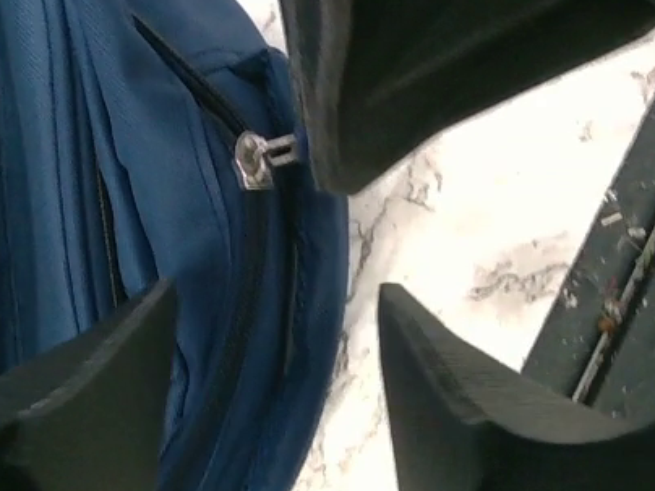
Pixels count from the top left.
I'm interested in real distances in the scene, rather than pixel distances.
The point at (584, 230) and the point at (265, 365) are 16 cm apart.
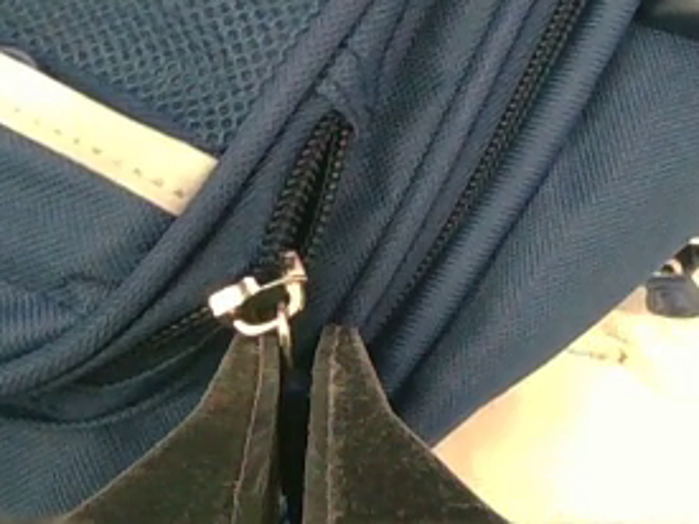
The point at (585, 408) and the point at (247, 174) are 14 cm apart.
